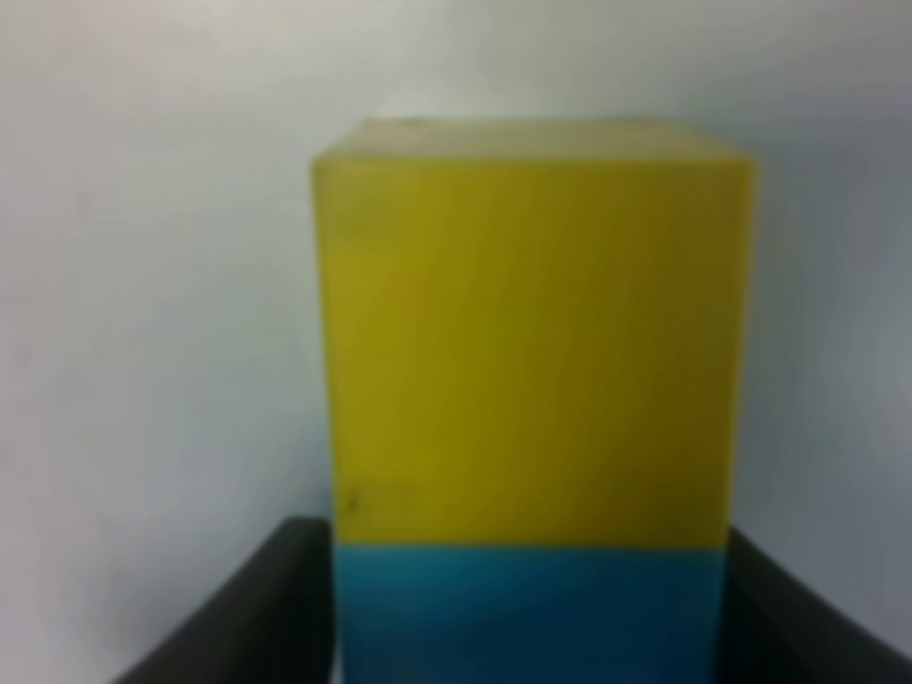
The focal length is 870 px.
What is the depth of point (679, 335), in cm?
8.7
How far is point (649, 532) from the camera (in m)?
0.095
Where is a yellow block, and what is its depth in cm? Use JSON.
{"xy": [535, 328], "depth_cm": 8.7}
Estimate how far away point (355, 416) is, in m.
0.090
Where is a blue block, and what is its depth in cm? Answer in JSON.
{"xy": [535, 613], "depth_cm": 9.9}
